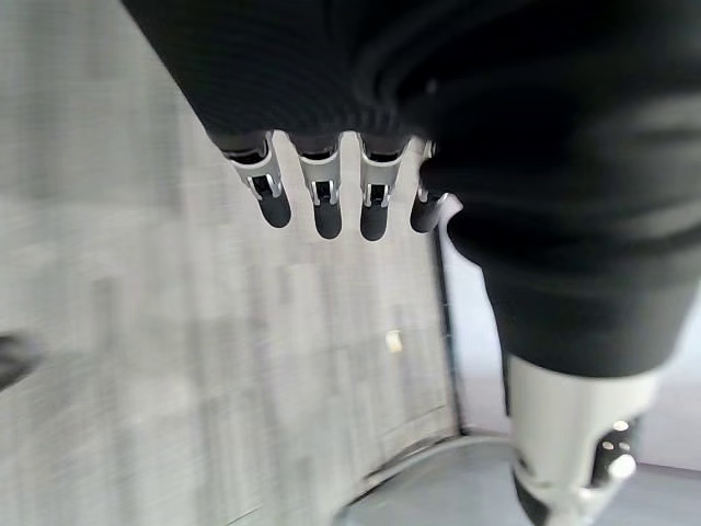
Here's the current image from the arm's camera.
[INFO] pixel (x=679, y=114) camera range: 4.2 centimeters
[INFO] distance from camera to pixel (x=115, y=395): 50.5 centimeters
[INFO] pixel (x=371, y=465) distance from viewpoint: 91.9 centimeters
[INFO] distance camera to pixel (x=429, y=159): 6.9 centimeters
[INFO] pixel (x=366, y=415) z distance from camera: 93.0 centimeters
